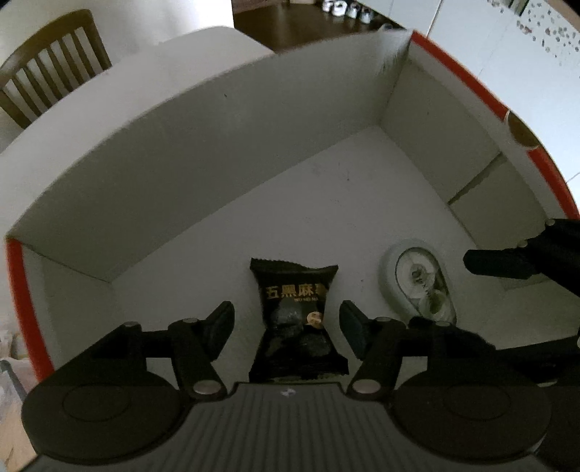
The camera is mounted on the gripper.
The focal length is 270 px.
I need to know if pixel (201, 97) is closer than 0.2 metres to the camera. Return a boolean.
true

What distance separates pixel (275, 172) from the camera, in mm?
Its depth is about 204 millimetres.

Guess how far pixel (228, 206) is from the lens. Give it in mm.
It's 200 millimetres away.

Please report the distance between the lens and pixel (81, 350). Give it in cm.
Close to 9.6 centimetres.

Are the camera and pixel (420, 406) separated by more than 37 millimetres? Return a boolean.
true

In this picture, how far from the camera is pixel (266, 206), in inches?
It's roughly 7.9 inches from the lens.

